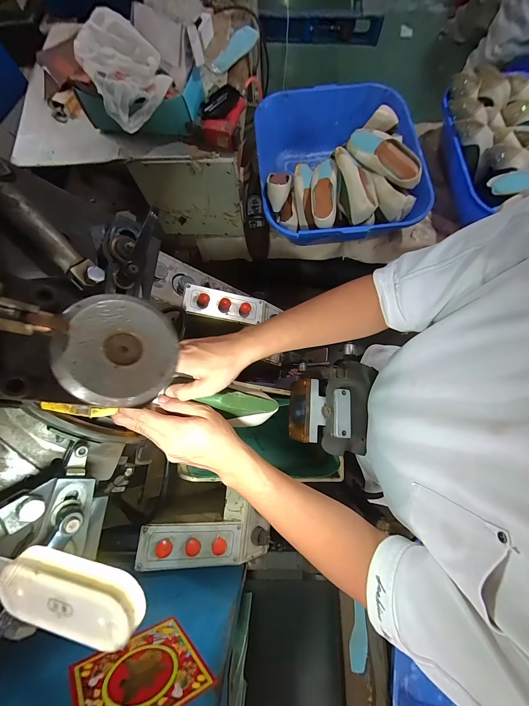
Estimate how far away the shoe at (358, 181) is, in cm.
76.8
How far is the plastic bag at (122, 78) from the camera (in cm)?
60.7
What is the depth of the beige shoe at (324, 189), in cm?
79.1
